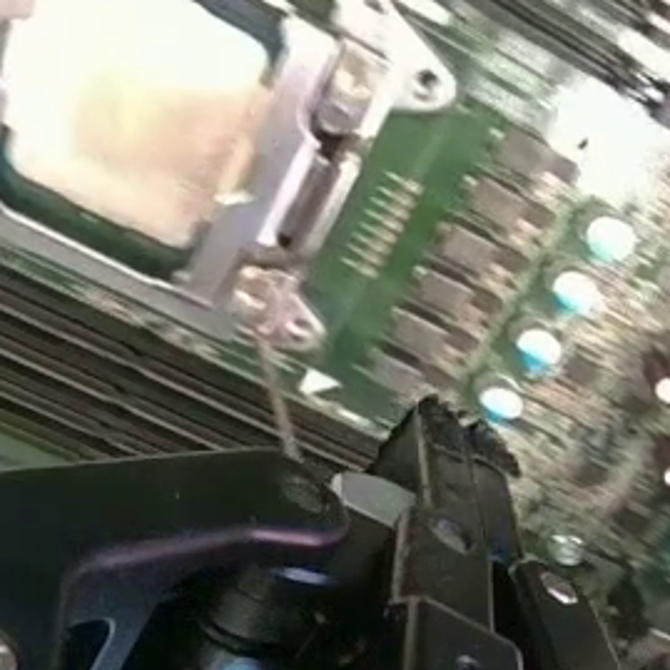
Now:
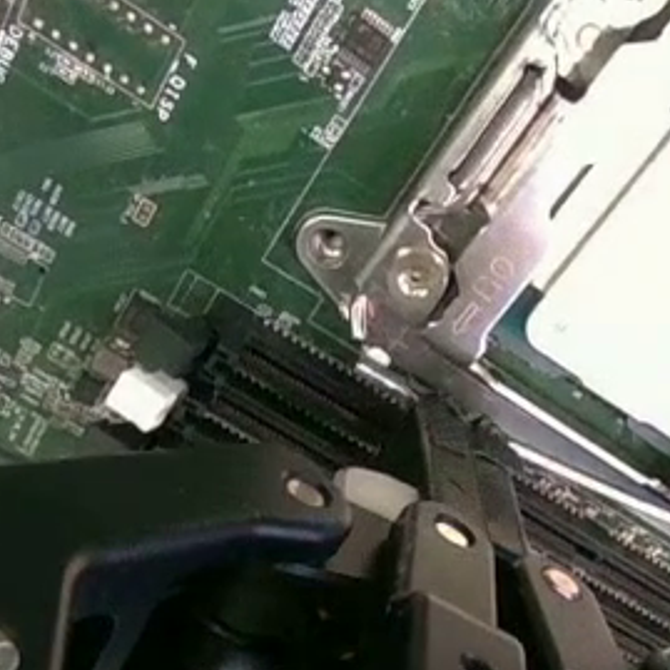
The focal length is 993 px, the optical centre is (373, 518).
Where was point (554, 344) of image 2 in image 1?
[34, 171]
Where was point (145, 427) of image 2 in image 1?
out of view
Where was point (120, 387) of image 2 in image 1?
out of view
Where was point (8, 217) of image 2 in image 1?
out of view
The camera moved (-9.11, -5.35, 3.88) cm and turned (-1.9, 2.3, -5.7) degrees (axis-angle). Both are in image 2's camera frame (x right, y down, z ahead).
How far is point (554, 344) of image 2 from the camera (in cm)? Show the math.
Match in image 1: (34, 171)
Lens distortion: small
Corrected for the turn = (34, 171) rotated by (1.9, -2.3, 5.7) degrees = (23, 93)
Parallax in x = 23 - 554 = -531 px
Pixels from centre = 23 - 373 = -350 px
Depth = (focal length × move right - pixels from centre × move ahead) / parallax = (993 × (-9.11) - (-350) × 3.88) / (-531) = (-9046.23 - (-1358)) / (-531) = -7688.23 / (-531) = 14.5 cm
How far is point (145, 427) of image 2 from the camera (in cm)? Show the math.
Match in image 1: out of view, so can't triangulate
Depth by eye ≈ 14.4 cm
